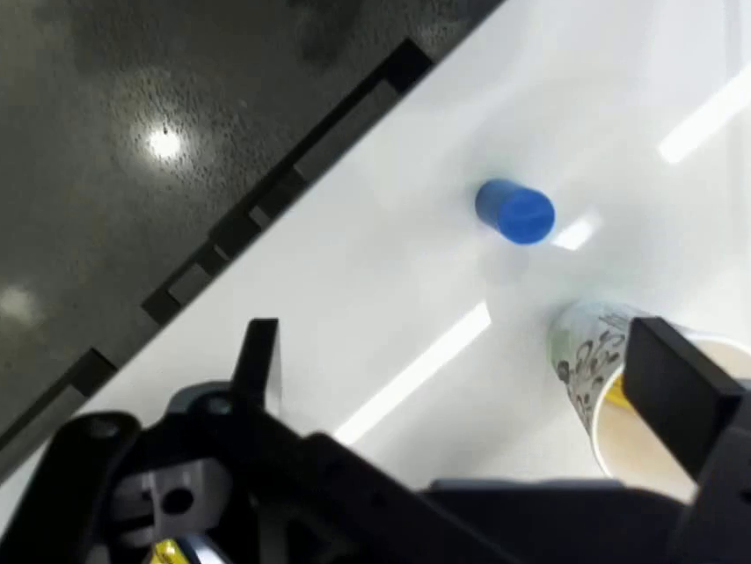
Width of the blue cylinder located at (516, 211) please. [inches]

Around 1.1 inches across.

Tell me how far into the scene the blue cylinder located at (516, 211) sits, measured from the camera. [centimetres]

Maybe 33.0 centimetres.

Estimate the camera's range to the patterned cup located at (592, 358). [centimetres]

That's 32.3 centimetres.

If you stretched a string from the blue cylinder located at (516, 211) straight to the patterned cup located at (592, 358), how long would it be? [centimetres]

About 8.3 centimetres.

